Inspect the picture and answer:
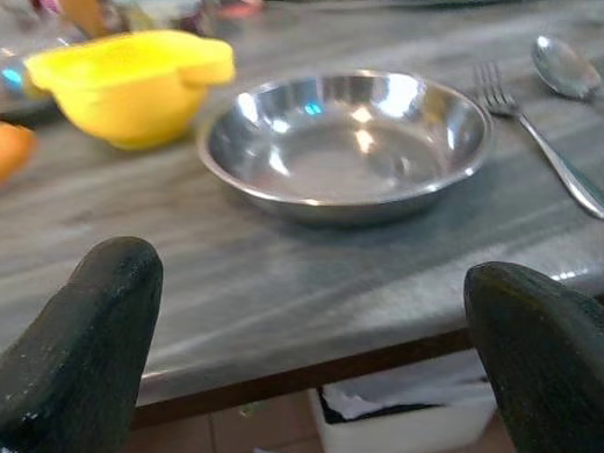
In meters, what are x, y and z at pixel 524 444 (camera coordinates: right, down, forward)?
(0.037, 0.037, 0.080)

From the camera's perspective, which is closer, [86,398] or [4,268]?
[86,398]

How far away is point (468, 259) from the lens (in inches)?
8.64

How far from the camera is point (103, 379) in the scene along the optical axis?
6.9cm

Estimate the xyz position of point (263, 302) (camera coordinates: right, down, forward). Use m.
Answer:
(-0.017, 0.033, 0.208)

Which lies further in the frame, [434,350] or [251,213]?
[251,213]

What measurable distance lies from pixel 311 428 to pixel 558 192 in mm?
794

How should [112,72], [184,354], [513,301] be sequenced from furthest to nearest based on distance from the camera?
[112,72], [184,354], [513,301]

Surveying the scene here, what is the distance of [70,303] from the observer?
0.071 meters

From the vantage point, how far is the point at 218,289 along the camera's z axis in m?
0.215

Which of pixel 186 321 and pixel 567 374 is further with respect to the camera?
pixel 186 321

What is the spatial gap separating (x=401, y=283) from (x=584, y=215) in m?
0.104

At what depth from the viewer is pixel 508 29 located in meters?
0.479

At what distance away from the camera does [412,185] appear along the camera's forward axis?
26.1 cm

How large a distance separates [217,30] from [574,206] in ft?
1.476

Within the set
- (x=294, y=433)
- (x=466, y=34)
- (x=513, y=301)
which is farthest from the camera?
(x=294, y=433)

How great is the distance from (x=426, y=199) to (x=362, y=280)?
49 millimetres

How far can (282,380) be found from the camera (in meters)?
0.201

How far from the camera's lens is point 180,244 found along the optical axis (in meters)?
0.243

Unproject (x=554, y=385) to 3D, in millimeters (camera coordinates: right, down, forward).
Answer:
(38, 24, 72)

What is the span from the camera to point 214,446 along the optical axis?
35.58 inches

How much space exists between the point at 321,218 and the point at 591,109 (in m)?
0.223

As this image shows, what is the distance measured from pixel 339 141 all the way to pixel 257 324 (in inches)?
5.83
